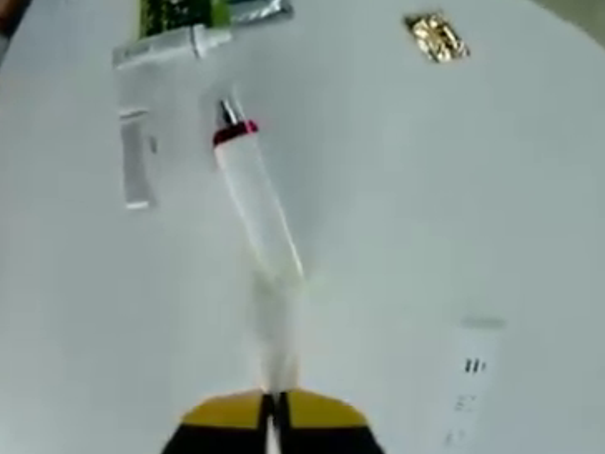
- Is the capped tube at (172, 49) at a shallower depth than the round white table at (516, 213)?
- yes
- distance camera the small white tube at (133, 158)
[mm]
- around 257 mm
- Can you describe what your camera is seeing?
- A gripper with yellow and black fingers is over a white table, with a white tube that has a red collar in front of it and several small tubes and packets spread around.
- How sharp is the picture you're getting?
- Quite blurry, with soft details
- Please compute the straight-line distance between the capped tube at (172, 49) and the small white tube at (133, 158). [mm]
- around 109 mm
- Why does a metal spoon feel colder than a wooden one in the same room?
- Metal conducts heat away from your hand faster than wood does.
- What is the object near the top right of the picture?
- A small shiny gold packet or wrapper
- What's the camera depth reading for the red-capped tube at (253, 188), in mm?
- around 288 mm
